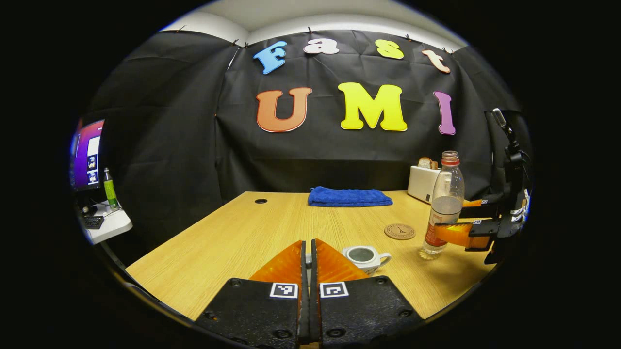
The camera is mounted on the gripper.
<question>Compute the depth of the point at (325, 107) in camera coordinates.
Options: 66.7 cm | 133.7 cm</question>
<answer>66.7 cm</answer>
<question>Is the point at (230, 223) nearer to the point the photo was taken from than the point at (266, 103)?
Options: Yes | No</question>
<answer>Yes</answer>
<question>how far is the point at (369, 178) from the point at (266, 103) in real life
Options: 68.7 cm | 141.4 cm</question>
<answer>68.7 cm</answer>
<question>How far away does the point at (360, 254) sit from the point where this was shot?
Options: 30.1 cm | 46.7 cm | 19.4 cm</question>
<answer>19.4 cm</answer>
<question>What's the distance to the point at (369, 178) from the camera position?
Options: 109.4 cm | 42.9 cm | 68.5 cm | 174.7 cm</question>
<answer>68.5 cm</answer>
